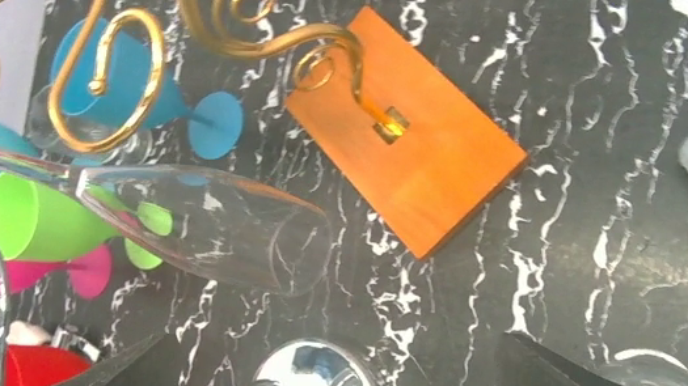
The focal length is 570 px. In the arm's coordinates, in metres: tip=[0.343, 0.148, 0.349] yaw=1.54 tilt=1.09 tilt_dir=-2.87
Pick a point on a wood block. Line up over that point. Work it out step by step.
Wood block: pixel (425, 178)
Going straight down, the gripper lands at: (546, 345)
Offset right in the picture ~ -0.085 m
Offset up in the picture ~ 0.139 m
Picture right, in the arm's axes = (cos(yaw), sin(yaw)) = (cos(1.54), sin(1.54)) = (0.031, 1.000)
Picture up, in the arm's axes = (-sin(yaw), cos(yaw)) = (-1.000, 0.031)
Move = offset right * picture right + offset up * picture up = -0.085 * (0.031, 1.000) + 0.139 * (-1.000, 0.031) = (-0.142, -0.081) m
Target = tip + move = (0.343, 0.148) + (-0.142, -0.081) = (0.201, 0.067) m
Distance to move = sqrt((-0.142)**2 + (-0.081)**2) = 0.163 m
Lined up before moving (within 0.02 m)? 0.163 >= 0.02, so no
